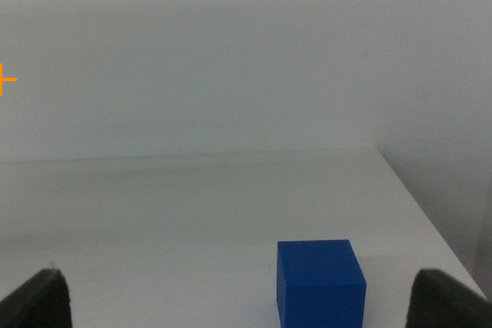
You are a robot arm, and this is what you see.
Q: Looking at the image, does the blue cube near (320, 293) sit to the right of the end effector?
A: yes
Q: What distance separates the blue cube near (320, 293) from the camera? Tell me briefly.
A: Maybe 34.1 centimeters.
